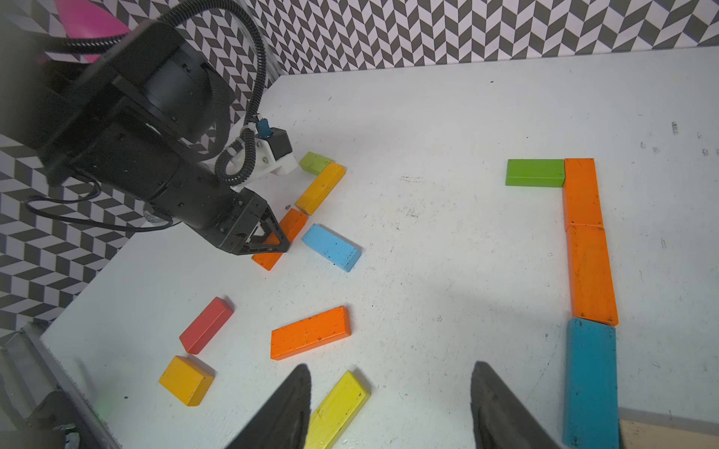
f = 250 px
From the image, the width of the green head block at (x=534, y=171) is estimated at 3.2 cm.
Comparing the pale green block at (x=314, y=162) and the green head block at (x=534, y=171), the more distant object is the pale green block.
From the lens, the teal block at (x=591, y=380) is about 18.6 cm away.
